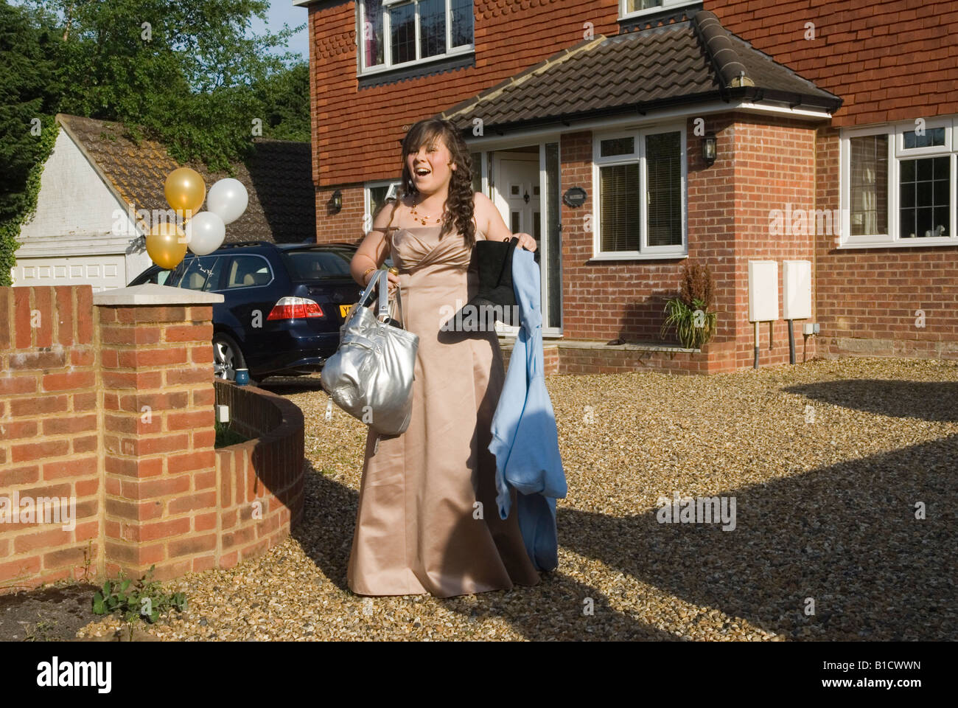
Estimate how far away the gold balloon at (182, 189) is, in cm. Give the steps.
Edges: (185, 166), (185, 217)
Physical size ≈ 34.2 cm
Size in pixels = 217 − 166 = 51 px
Focal length ≈ 1030 px
Depth = focal length × physical size ÷ size in pixels = 1030 × 34.2 ÷ 51 = 690.7 cm
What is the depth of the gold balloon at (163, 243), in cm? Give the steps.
Edges: (166, 222), (166, 269)
Physical size ≈ 29.4 cm
Size in pixels = 269 − 222 = 47 px
Depth = focal length × physical size ÷ size in pixels = 1030 × 29.4 ÷ 47 = 644.3 cm
